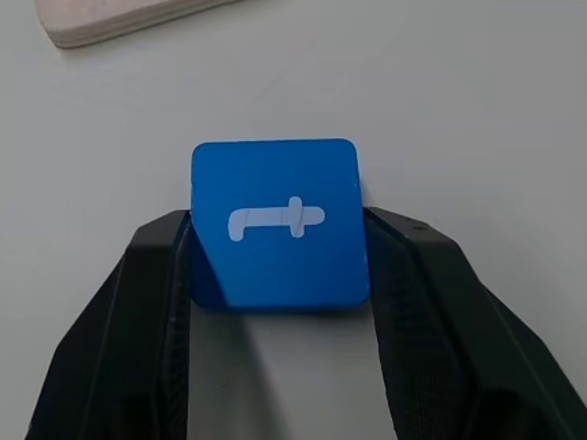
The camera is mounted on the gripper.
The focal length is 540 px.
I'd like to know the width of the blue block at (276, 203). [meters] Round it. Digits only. 0.03
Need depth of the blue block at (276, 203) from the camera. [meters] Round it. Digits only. 0.09
